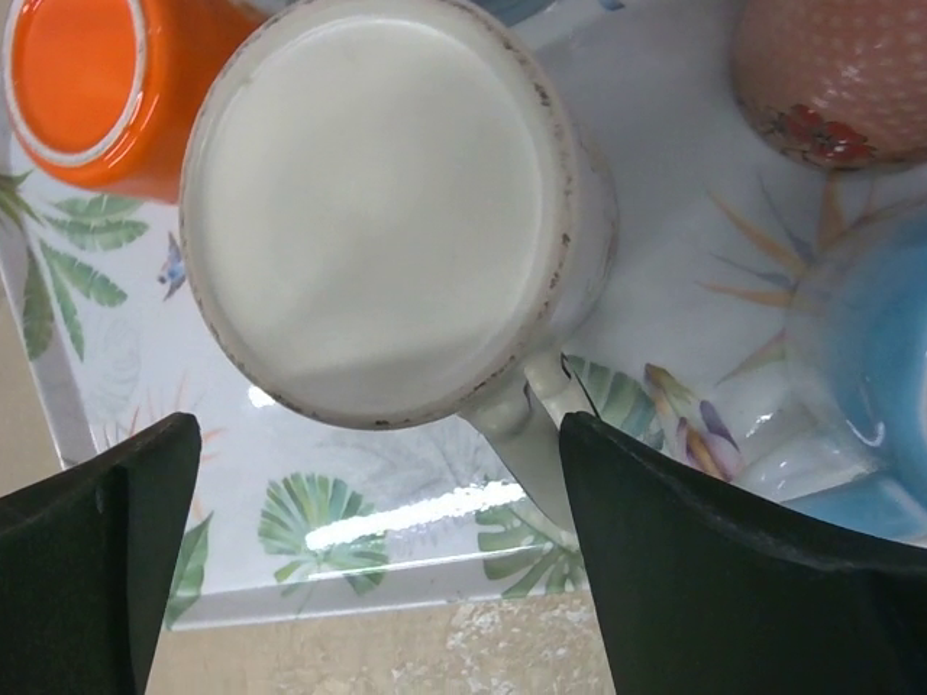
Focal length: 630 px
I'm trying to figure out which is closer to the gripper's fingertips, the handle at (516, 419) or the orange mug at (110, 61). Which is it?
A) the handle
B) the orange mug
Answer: A
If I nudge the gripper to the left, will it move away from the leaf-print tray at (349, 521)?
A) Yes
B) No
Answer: B
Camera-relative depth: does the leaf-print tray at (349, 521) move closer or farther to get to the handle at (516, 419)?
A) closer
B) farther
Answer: A
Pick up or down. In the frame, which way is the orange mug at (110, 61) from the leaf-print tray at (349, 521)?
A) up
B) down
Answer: A
